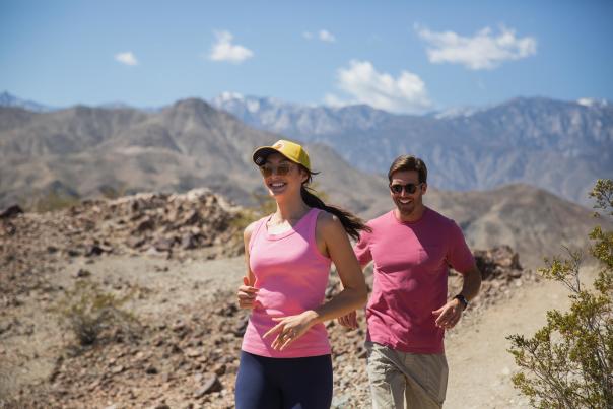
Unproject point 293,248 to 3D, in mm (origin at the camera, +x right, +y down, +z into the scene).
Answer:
(-57, 196, 2506)

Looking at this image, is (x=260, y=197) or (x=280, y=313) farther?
(x=260, y=197)

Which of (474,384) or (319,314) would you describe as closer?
(319,314)

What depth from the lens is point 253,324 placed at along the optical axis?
260 centimetres

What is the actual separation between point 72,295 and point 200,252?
3.49m

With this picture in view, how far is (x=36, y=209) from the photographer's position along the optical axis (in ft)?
73.0

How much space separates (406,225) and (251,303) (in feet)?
3.65

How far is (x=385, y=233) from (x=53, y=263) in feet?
33.1

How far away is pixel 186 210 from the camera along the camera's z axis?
569 inches

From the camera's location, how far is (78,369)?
7.16m

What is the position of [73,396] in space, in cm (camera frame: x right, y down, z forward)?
(-267, 220, 638)

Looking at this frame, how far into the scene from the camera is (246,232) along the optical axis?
2.87m

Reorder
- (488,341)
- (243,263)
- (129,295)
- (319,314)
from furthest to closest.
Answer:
(243,263) → (129,295) → (488,341) → (319,314)

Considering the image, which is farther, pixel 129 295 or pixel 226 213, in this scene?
pixel 226 213

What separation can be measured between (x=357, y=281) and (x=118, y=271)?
9575 mm

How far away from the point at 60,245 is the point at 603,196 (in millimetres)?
11941

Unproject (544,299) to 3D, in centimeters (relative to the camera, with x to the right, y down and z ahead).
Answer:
(306, 122, 716)

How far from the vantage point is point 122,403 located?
5.92m

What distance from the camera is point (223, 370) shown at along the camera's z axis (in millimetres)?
6379

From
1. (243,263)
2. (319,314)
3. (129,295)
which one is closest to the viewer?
(319,314)

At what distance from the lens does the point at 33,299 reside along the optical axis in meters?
9.72

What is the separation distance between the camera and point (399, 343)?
310 centimetres

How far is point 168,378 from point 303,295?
183 inches
